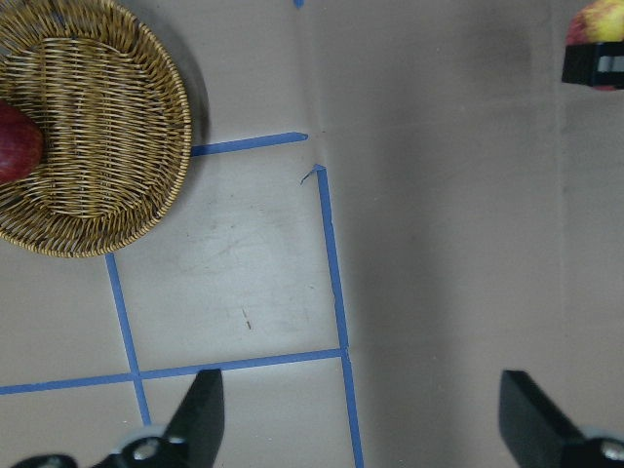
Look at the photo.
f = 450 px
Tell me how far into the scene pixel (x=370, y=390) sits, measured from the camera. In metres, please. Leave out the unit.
0.507

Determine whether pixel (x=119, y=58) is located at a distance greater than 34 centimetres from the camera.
Yes.

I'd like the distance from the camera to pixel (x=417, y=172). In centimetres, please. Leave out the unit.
46.2

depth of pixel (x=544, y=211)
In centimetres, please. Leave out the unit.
46.5

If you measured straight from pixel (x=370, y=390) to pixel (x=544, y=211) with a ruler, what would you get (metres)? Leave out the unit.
0.268

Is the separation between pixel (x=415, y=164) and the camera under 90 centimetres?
Yes.

